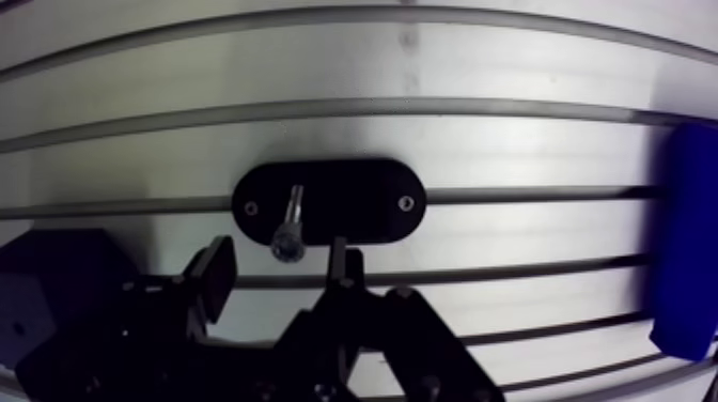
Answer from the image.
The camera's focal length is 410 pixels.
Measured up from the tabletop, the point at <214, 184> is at 0 millimetres.
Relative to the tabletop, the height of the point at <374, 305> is 104 millimetres.
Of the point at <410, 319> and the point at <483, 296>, the point at <410, 319> is higher.
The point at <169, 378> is 148 millimetres above the tabletop.
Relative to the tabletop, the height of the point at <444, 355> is 134 millimetres.
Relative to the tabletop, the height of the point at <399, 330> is 118 millimetres.
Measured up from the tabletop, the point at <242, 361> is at 137 millimetres.
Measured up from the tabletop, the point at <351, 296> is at 103 millimetres.
